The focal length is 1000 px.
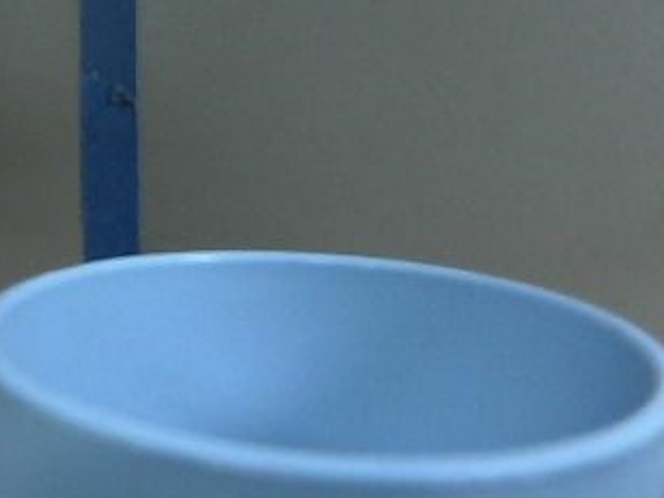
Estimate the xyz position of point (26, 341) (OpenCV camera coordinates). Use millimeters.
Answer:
(-48, 15, 154)

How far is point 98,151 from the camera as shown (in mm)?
170

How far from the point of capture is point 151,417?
0.136m

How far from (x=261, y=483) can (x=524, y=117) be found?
0.110 metres

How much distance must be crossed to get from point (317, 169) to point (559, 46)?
4.8 centimetres

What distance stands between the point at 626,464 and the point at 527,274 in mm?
44

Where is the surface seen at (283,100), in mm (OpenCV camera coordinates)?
(-8, -26, 175)

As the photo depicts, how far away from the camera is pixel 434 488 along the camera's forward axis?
9.6 centimetres

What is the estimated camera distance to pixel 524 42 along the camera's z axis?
0.595 ft

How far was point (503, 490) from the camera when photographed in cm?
10.2

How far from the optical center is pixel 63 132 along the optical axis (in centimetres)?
16.9

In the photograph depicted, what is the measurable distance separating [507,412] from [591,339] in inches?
1.04

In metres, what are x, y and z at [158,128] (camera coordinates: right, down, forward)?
(-0.030, -0.021, 0.172)

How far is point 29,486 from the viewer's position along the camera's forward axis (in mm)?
98

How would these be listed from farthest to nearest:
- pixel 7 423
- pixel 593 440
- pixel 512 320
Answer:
pixel 512 320
pixel 593 440
pixel 7 423

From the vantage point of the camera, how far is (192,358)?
5.66 inches

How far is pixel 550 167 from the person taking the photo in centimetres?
18.3

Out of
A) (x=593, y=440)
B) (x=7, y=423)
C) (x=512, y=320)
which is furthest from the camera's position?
(x=512, y=320)

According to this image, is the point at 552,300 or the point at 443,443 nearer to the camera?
the point at 443,443

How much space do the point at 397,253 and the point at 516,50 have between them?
42mm

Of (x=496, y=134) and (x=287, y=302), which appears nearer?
(x=287, y=302)

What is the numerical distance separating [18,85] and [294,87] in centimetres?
4.8

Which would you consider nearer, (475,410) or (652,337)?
(475,410)
